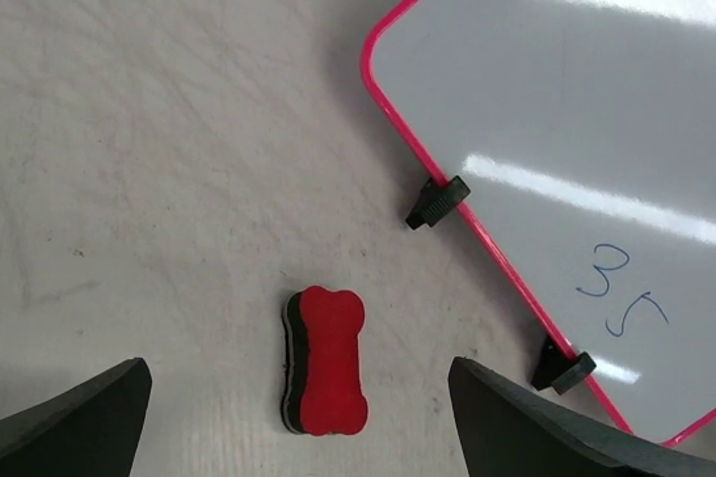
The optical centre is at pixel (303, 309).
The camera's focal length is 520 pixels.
[request] To reach the red eraser, what x, y, z offset in metres should be added to the fingertip position? Axes are the camera's: x forward, y left, z up.
[reply] (0.092, -0.012, -0.027)
